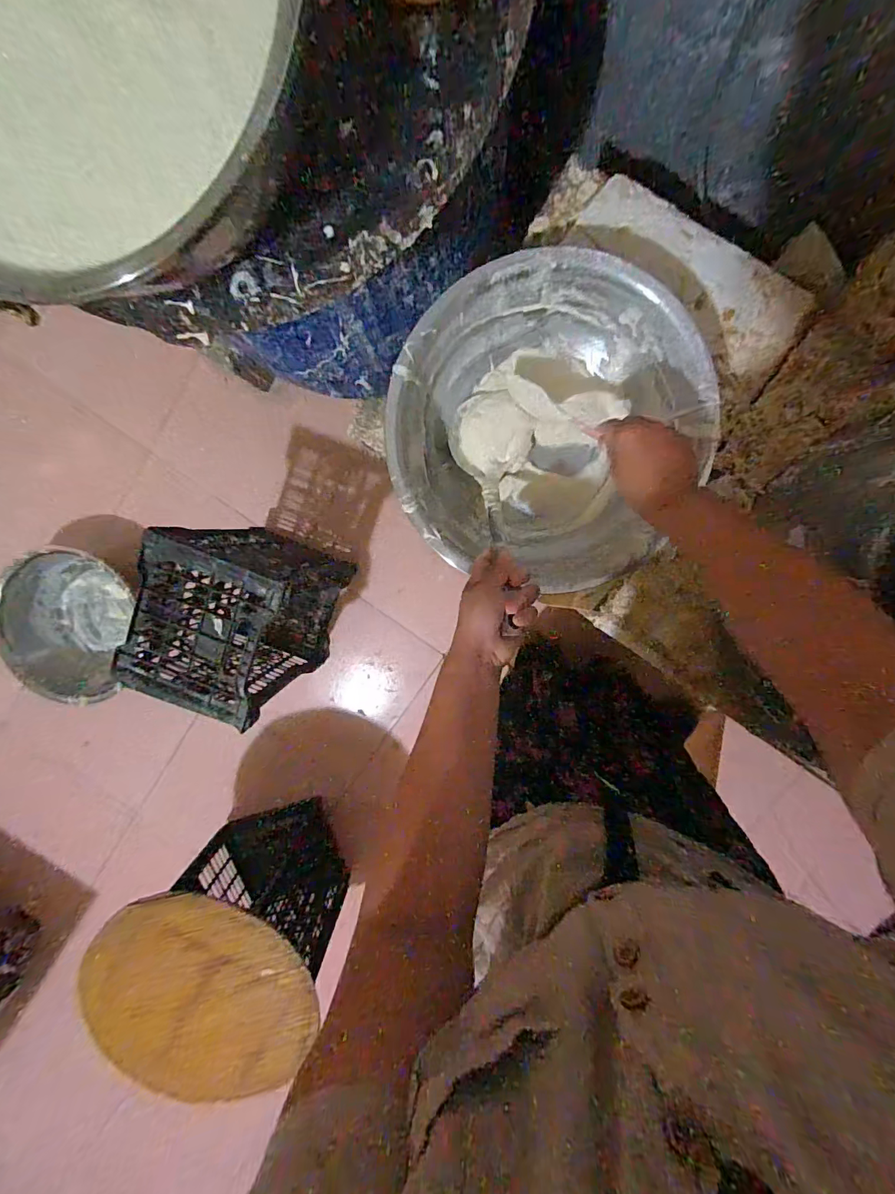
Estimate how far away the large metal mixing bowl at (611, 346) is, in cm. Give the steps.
Opposite edges: (552, 246), (552, 595)
True size ≈ 45.3 cm
Size in the image = 595 - 246 = 349 px
Focal length ≈ 450 px
Depth = focal length × true size / size in the image = 450 × 45.3 / 349 = 58.4 cm
